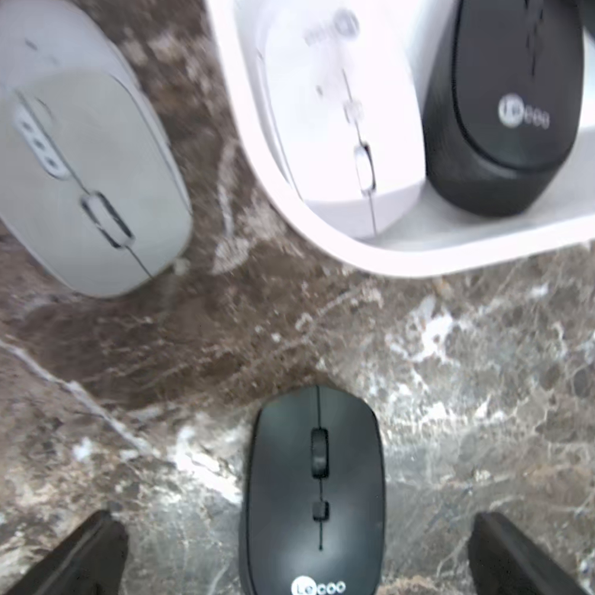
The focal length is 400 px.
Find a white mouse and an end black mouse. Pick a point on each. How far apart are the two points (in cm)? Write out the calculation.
White mouse: at (58, 131), depth ≈ 12.5 cm
End black mouse: at (508, 74), depth ≈ 15.3 cm
Difference across the image ≈ 16.0 cm
Depth difference = 15.3 - 12.5 = 2.8 cm
Straight-line distance = sqrt(difference across the image^2 + depth difference^2) = sqrt(16.0^2 + 2.8^2) = 16.2 cm
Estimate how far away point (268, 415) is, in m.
0.16
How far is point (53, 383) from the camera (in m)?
0.16
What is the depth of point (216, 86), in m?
0.17
